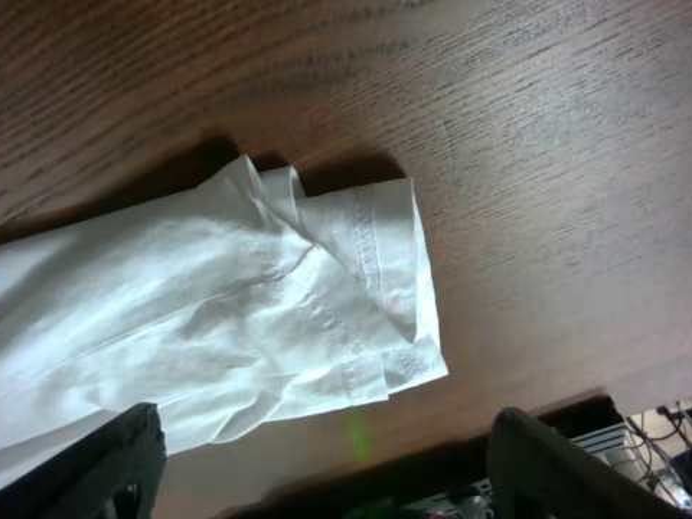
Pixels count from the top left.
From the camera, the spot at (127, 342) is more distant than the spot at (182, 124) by 1.5 inches.
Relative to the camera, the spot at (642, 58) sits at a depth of 5.9 inches.
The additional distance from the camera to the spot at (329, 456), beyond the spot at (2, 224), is 7.5 inches.
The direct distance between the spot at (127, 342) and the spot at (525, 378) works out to 9.5 inches.
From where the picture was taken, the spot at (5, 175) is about 5.4 inches away.
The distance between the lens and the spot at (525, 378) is 12.0 inches.
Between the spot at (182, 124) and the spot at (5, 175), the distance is 2.2 inches.
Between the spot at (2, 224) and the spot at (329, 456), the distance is 10.5 inches.
